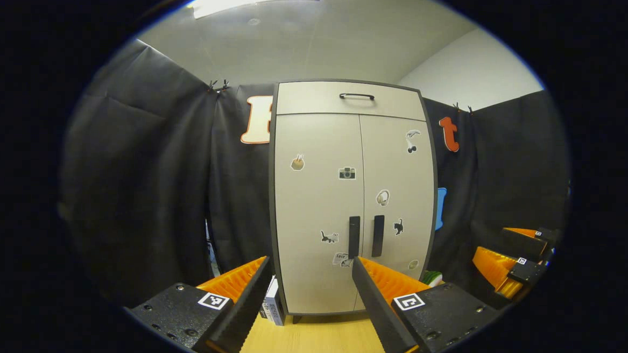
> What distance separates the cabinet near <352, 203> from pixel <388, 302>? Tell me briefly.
378 millimeters
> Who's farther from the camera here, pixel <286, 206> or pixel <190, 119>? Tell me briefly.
pixel <190, 119>
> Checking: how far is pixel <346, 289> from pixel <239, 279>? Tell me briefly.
Roughly 477 millimeters in a straight line.
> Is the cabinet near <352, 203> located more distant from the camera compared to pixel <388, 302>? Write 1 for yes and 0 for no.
1
